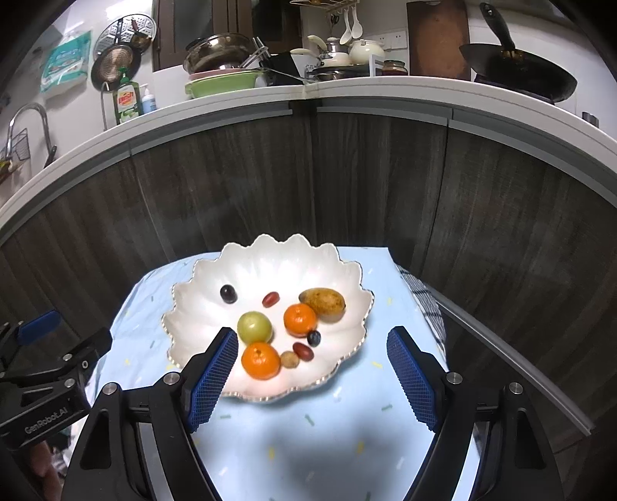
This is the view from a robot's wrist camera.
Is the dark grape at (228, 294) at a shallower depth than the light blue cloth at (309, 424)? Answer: no
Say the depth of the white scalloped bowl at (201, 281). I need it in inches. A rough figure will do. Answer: 14 inches
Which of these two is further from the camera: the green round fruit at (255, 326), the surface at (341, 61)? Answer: the surface at (341, 61)
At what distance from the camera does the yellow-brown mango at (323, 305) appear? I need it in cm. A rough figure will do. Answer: 31 centimeters
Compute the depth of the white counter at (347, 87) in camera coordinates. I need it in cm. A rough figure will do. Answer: 37 centimeters
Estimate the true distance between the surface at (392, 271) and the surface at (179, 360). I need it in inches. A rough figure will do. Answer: 14 inches
